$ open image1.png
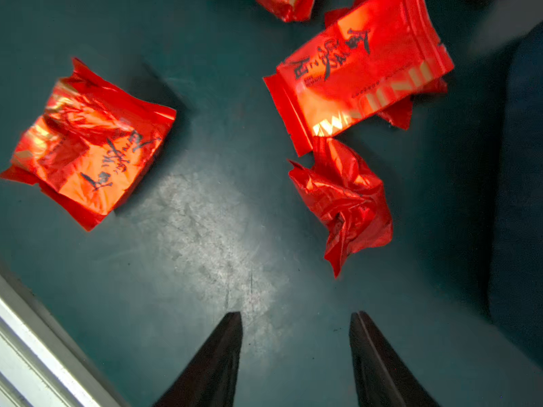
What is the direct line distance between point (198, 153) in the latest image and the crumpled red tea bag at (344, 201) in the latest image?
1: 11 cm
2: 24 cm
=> 1
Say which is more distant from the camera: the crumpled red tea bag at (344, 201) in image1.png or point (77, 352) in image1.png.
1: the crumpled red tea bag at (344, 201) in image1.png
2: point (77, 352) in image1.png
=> 2
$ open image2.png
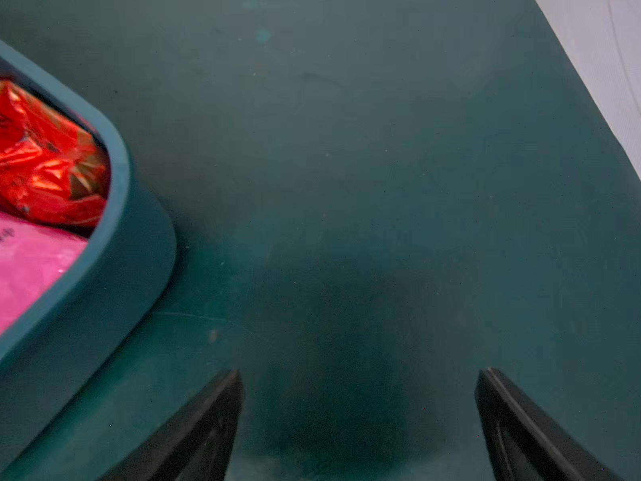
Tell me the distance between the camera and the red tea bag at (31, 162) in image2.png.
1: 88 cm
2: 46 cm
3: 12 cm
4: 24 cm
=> 3
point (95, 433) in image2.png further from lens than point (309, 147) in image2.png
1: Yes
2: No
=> 2
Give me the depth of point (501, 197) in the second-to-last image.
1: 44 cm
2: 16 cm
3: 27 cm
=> 2
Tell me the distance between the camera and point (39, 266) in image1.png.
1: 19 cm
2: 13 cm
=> 1
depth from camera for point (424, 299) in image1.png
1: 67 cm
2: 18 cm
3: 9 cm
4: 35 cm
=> 2
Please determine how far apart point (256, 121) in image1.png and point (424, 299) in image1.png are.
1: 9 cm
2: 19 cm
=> 2
